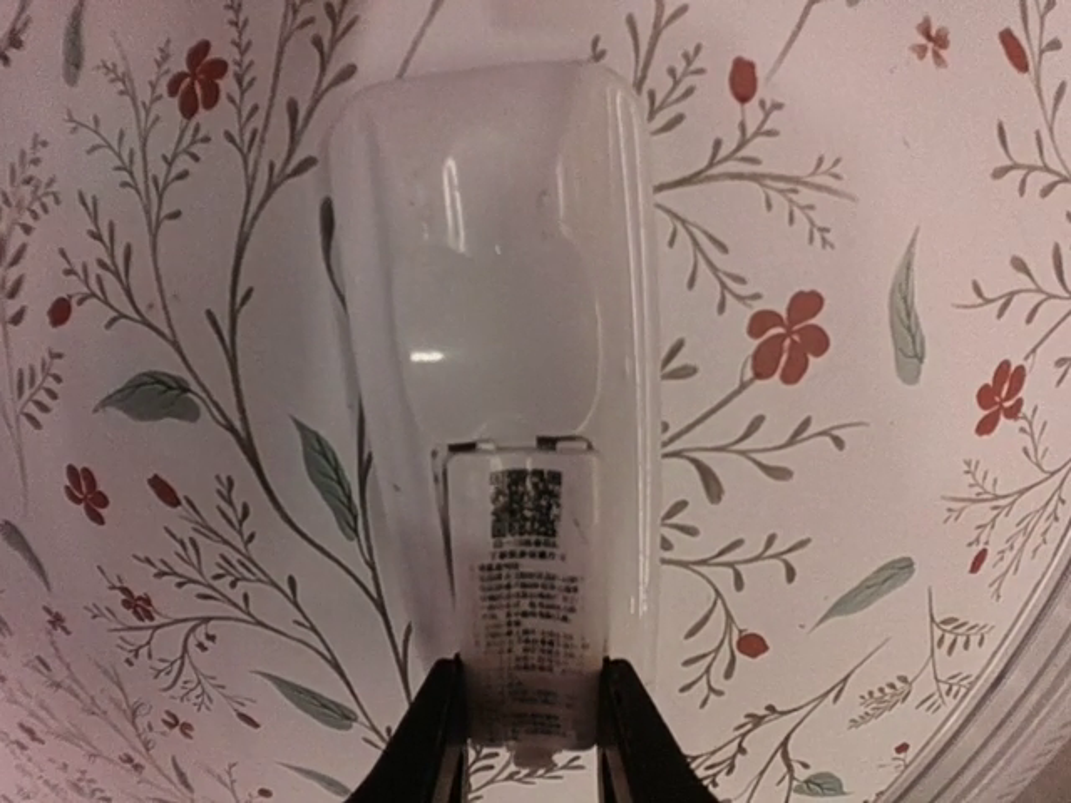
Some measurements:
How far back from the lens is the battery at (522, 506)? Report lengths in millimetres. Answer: 84 mm
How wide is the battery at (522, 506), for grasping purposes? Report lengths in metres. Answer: 0.024 m
